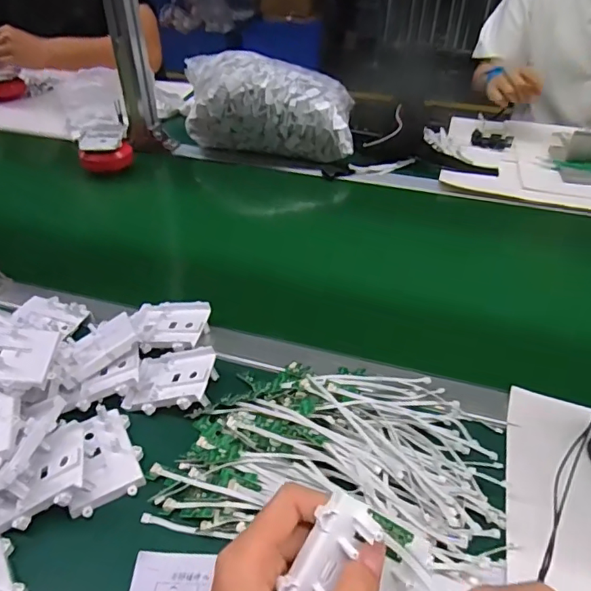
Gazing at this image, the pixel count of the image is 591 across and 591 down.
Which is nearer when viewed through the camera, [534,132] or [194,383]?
[194,383]

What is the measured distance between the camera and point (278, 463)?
0.426 meters

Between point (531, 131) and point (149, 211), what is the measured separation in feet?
2.555

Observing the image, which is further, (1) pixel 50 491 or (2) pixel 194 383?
(2) pixel 194 383

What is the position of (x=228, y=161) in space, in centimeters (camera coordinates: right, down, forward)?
(-12.0, -24.2, 91.6)

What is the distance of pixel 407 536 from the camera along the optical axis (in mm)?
261

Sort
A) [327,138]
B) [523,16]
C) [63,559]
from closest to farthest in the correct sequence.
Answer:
[63,559], [327,138], [523,16]

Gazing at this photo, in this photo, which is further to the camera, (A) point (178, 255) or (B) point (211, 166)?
(A) point (178, 255)

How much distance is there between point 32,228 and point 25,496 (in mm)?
1036

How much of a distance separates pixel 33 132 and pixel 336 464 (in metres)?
1.166

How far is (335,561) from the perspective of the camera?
9.89 inches

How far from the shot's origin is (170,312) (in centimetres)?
56.0

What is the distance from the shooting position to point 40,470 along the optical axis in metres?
0.404

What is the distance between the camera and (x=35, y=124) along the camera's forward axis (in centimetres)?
119.9

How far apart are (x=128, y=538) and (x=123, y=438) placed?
8.6cm

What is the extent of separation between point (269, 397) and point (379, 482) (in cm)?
12.9

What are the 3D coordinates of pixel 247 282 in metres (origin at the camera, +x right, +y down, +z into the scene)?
(-0.101, -0.028, 1.059)

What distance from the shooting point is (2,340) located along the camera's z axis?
444mm

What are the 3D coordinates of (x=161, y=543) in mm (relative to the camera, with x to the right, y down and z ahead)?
(-102, 190, 388)

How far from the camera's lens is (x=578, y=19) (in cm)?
101.4

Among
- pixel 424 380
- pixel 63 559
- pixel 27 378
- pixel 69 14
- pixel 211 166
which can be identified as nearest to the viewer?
pixel 63 559

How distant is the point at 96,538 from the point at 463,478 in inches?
11.63

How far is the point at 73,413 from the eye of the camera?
0.462 meters
